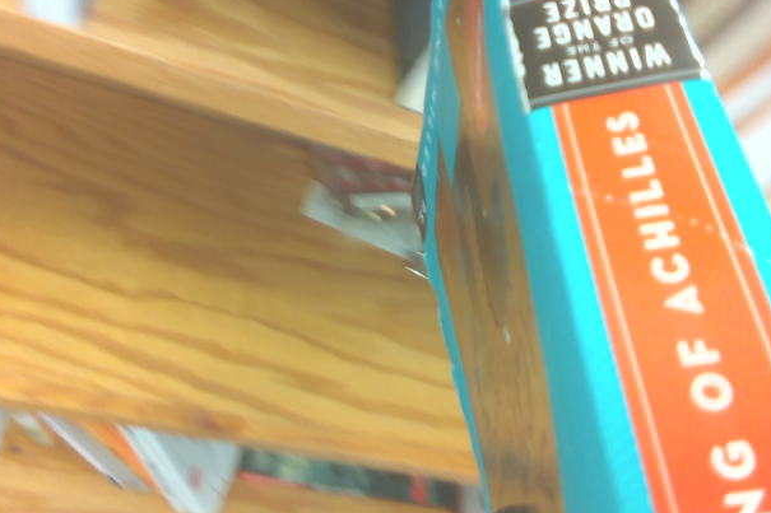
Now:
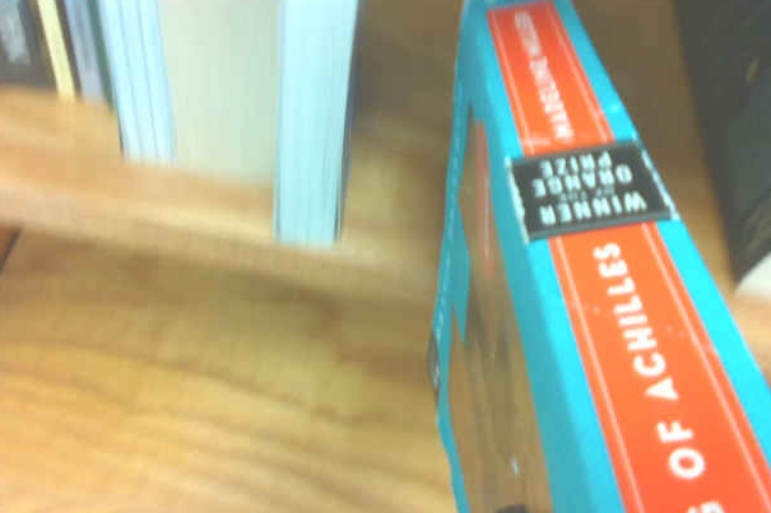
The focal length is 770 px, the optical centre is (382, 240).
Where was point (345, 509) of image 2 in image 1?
[121, 369]
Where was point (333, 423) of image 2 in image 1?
[116, 298]
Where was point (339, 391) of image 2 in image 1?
[125, 272]
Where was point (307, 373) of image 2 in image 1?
[95, 254]
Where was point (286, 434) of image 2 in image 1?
[68, 304]
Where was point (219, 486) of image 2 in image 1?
out of view
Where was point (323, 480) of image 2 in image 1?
[101, 344]
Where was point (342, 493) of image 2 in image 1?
[119, 355]
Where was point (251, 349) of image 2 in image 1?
[40, 229]
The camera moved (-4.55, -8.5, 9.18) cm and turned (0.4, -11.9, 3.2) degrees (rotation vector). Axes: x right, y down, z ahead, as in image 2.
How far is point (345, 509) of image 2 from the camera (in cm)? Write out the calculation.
Same point in image 1: (121, 369)
Lens distortion: small
With the camera's turn undone = (121, 369) rotated by (-0.4, 11.9, -3.2) degrees = (297, 378)
Parallax in y = 378 - 509 = -131 px
Pixels from centre = 378 - 240 = 138 px
Depth = (focal length * move down - pixels from centre * move ahead) / parallax = (770 * (-8.5) - 138 * 9.18) / (-131) = (-6545 - 1266.84) / (-131) = -7811.84 / (-131) = 59.6 cm
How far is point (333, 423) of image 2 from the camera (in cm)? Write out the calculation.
Same point in image 1: (116, 298)
Lens distortion: small
With the camera's turn undone = (116, 298) rotated by (-0.4, 11.9, -3.2) degrees = (289, 310)
Parallax in y = 310 - 423 = -113 px
Pixels from centre = 310 - 240 = 70 px
Depth = (focal length * move down - pixels from centre * move ahead) / parallax = (770 * (-8.5) - 70 * 9.18) / (-113) = (-6545 - 642.6) / (-113) = -7187.6 / (-113) = 63.6 cm
